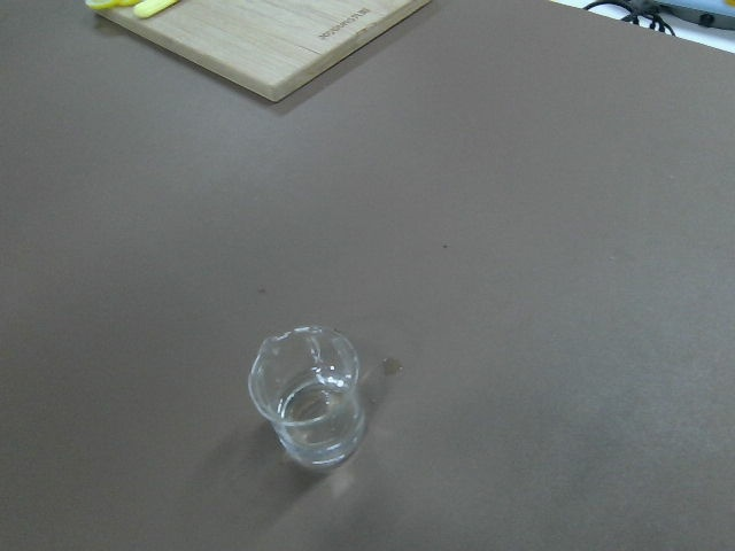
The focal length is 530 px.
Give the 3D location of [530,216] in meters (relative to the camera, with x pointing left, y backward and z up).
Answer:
(-0.112, -0.369, 0.040)

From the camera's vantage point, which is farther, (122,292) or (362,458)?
(122,292)

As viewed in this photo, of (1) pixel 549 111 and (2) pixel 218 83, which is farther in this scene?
(2) pixel 218 83

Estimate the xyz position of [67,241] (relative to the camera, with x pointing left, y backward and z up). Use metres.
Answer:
(0.222, -0.390, 0.024)

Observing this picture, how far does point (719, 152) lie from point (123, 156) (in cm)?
47.2

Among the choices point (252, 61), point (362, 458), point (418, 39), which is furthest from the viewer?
point (418, 39)

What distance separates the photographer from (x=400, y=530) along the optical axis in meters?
0.249

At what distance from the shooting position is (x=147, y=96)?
1.658ft

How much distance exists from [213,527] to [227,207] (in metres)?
0.226

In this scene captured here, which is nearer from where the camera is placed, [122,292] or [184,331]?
[184,331]

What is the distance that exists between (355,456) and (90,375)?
0.168 metres

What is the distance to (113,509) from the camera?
266mm

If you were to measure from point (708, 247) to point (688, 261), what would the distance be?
0.064 ft

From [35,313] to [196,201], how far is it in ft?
0.437

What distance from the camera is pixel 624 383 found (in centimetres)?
28.6

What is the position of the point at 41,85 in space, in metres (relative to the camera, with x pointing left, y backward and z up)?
(0.331, -0.535, 0.191)

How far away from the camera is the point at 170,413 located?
0.296m

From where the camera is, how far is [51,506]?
26.9 cm

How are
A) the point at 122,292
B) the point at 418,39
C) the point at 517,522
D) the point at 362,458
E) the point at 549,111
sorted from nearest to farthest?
the point at 517,522
the point at 362,458
the point at 122,292
the point at 549,111
the point at 418,39

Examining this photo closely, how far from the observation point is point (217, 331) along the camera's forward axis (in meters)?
0.329

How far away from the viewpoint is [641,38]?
50.1cm

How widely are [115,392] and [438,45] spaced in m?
0.421

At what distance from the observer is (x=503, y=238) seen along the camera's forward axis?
358 mm
